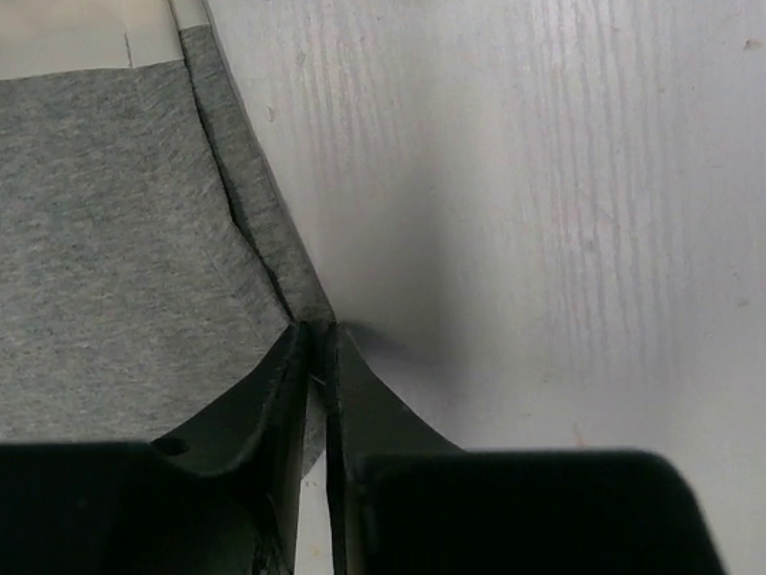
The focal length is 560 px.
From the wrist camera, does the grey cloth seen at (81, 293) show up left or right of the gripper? Should be left.
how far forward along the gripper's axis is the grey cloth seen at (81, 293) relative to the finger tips About 0.6 in.
